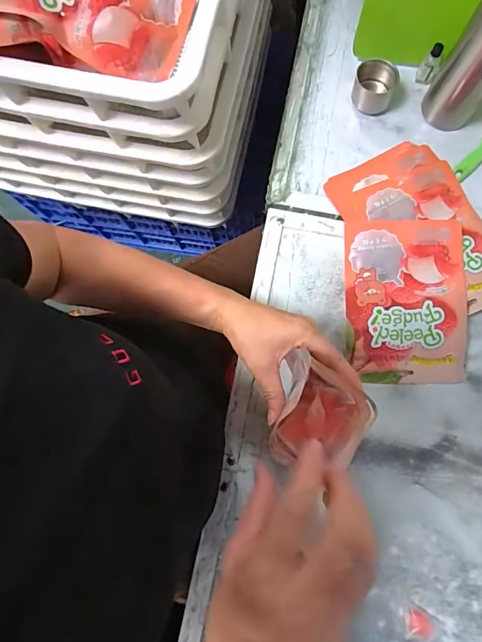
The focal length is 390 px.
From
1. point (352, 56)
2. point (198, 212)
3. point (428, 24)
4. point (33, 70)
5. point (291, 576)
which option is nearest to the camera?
point (291, 576)

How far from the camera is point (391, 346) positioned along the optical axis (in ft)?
1.645

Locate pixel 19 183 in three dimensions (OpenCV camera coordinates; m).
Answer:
(-0.403, -0.260, 0.731)

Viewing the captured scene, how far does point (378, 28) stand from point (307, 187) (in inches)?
9.99

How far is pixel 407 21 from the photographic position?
489 mm

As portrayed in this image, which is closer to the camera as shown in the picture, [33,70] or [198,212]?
[33,70]

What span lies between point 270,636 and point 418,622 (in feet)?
1.114

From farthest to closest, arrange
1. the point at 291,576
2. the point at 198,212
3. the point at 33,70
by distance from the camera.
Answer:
the point at 198,212 → the point at 33,70 → the point at 291,576

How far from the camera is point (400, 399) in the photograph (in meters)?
0.506

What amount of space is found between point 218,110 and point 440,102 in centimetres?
32.7

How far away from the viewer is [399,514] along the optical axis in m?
0.493

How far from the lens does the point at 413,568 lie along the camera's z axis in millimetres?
480

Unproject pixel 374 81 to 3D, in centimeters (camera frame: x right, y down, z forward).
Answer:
(20.6, -37.1, 54.6)

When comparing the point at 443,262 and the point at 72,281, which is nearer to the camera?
the point at 72,281

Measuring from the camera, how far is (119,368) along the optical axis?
0.296 metres

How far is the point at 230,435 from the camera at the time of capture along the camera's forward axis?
1.702ft

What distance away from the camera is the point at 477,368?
50.4 centimetres

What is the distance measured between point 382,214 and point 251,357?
29.5 centimetres

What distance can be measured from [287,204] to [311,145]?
108 mm

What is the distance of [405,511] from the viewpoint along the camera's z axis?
49.2 cm

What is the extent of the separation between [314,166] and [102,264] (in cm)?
33.9

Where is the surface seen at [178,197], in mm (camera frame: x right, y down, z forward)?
(-100, -209, 634)
